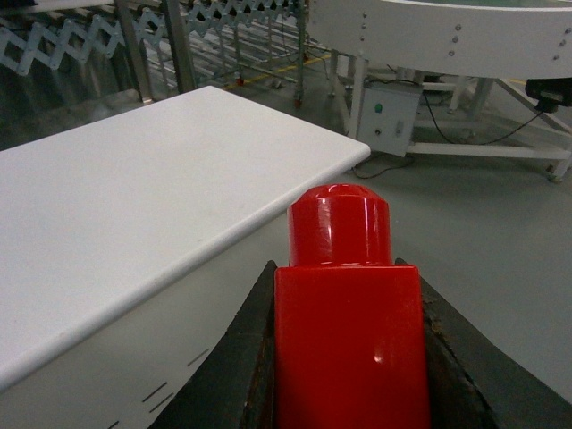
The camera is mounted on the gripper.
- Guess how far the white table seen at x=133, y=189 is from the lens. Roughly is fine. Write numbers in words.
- Fifty-six centimetres
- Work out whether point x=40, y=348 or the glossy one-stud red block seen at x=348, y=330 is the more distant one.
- Point x=40, y=348
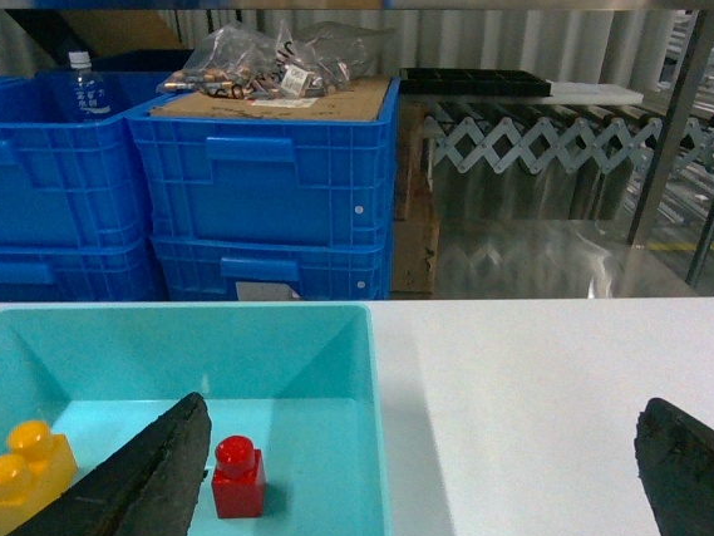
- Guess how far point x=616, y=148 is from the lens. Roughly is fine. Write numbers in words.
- One hundred fifty-six centimetres
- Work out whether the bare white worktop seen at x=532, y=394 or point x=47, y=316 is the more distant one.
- The bare white worktop seen at x=532, y=394
